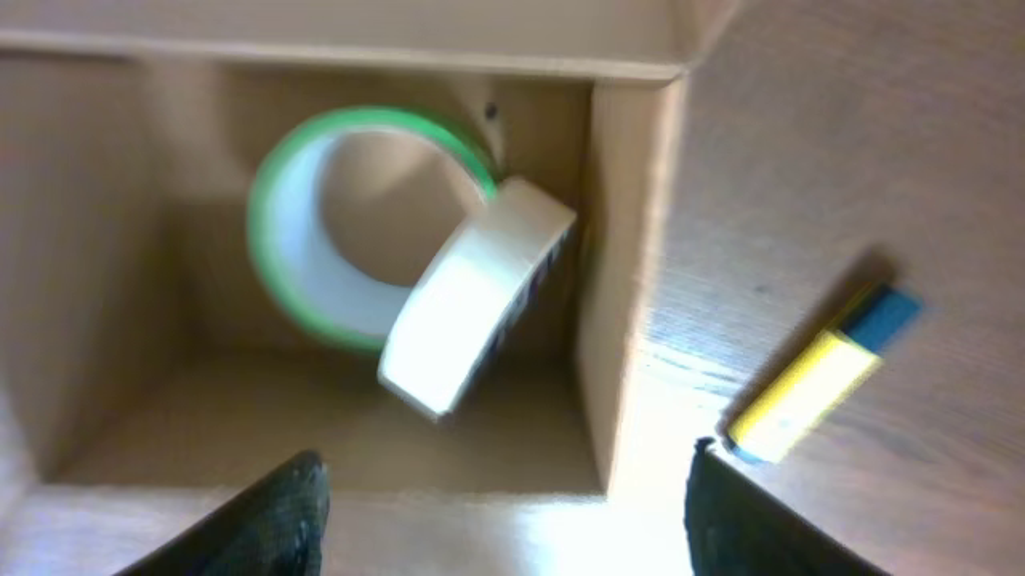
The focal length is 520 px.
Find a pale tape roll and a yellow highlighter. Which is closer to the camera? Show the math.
Pale tape roll: at (486, 272), depth ≈ 16.5 cm
Yellow highlighter: at (835, 365), depth ≈ 25.6 cm
Comparison: 16.5 < 25.6
Closer to the camera: pale tape roll
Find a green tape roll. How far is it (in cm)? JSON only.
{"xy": [343, 304], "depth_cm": 21.5}
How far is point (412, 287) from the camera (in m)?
0.25
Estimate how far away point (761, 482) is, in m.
0.30
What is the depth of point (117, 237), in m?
0.20
